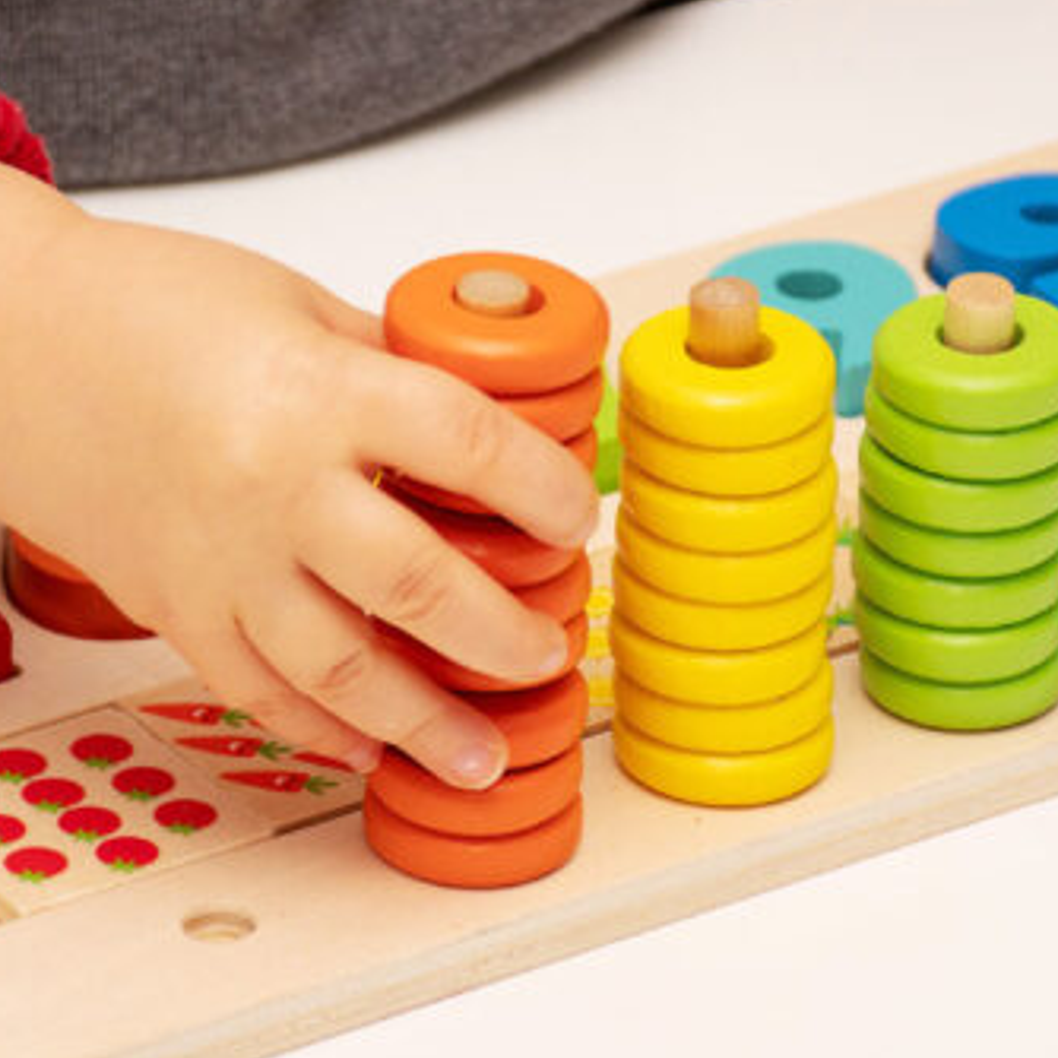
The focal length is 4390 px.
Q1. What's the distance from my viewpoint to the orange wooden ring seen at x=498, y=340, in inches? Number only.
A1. 21.0

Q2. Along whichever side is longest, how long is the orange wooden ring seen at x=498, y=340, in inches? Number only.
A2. 1.1

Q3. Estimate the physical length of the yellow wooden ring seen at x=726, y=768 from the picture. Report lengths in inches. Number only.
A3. 1.1

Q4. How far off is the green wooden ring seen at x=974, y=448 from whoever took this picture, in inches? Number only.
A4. 22.1

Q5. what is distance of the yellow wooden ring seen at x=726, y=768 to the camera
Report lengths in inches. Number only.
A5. 22.2

